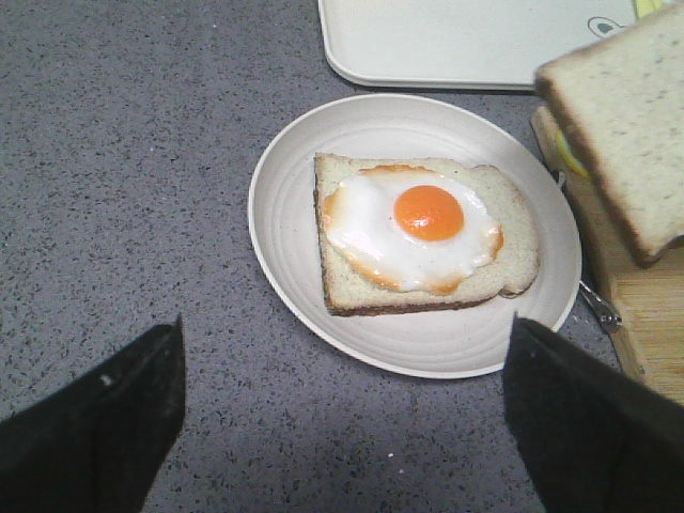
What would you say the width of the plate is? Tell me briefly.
Around 19.6cm, I'd say.
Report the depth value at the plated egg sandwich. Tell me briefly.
About 30.3cm from the camera.
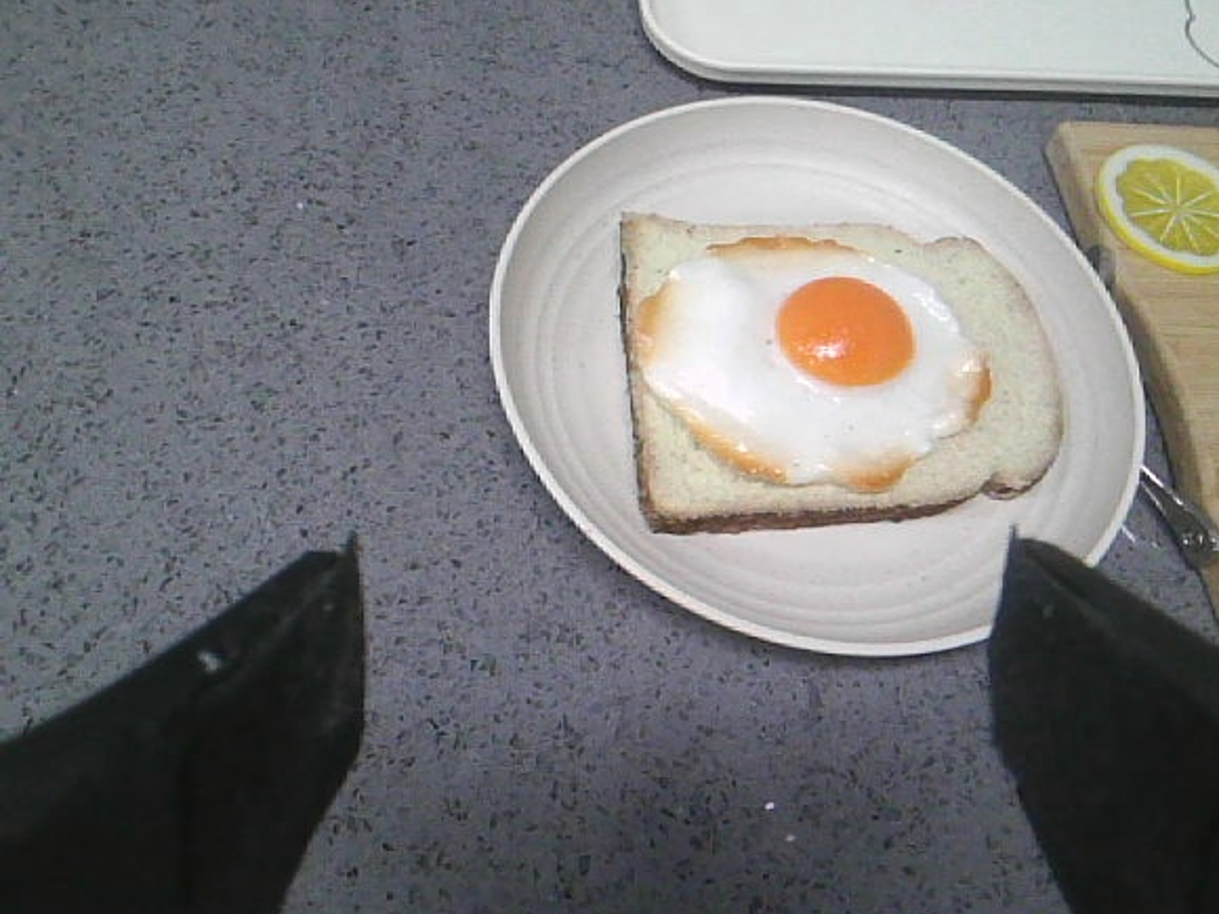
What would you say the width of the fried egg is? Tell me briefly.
Around 9.0cm, I'd say.
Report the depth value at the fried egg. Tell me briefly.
About 30.4cm from the camera.
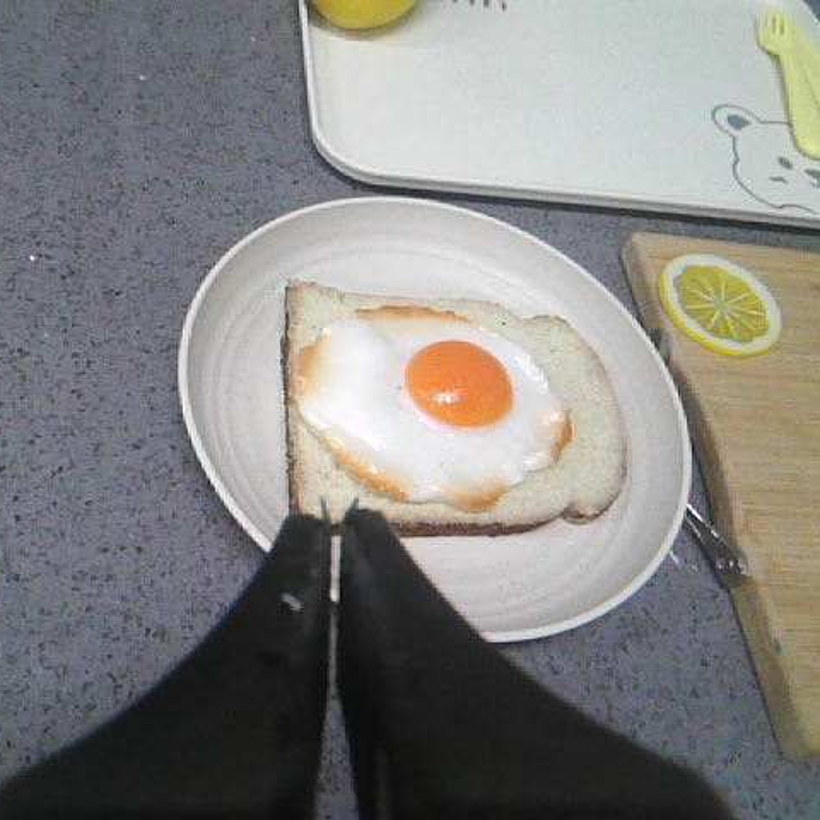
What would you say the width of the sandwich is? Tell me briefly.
Around 13.5cm, I'd say.
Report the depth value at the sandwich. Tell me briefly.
About 31.2cm from the camera.
